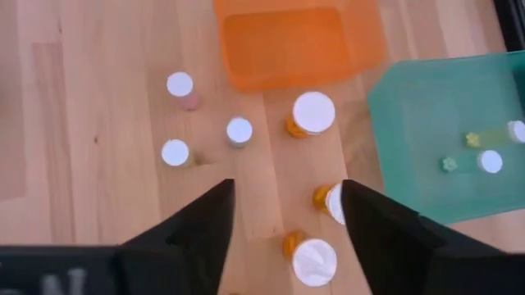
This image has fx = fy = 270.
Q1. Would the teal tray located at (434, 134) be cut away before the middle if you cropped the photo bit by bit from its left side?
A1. No

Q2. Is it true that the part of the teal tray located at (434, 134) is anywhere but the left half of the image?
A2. Yes

